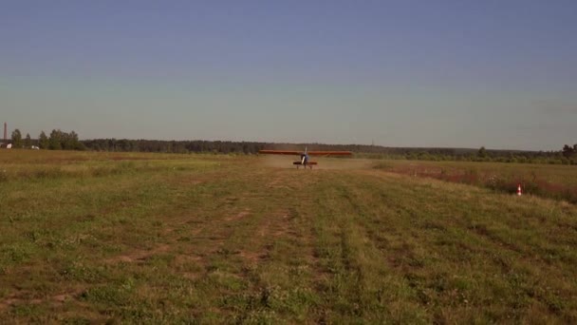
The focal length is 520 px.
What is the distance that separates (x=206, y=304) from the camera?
6.20 meters

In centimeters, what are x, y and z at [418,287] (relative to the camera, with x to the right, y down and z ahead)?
(182, 174, 725)

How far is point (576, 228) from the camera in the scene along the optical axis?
13945 mm

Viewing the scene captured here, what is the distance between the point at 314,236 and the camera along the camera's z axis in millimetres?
11773

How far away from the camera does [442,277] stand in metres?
7.82

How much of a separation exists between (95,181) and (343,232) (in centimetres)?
2043

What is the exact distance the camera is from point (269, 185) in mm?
28875

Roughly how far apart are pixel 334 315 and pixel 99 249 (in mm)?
5591

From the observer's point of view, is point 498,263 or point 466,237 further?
point 466,237

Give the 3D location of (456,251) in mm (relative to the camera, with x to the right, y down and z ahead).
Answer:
(3309, 1743, 10203)

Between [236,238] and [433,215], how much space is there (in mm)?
7511

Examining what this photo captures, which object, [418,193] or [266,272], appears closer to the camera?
[266,272]

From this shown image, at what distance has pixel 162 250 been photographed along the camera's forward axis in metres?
9.85

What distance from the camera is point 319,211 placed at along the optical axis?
658 inches

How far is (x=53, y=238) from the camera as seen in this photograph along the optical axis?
10.5 m

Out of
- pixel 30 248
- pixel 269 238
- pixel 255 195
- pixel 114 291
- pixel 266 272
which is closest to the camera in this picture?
pixel 114 291

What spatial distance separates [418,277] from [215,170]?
42.8 meters

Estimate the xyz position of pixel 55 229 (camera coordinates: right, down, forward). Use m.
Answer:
(-5.26, 1.51, 11.72)

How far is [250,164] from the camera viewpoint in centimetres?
6881

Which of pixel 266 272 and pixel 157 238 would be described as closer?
pixel 266 272

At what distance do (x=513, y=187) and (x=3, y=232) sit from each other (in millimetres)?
27407

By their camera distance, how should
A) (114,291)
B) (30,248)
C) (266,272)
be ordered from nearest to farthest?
(114,291) → (266,272) → (30,248)

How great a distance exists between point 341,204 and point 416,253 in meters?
8.90
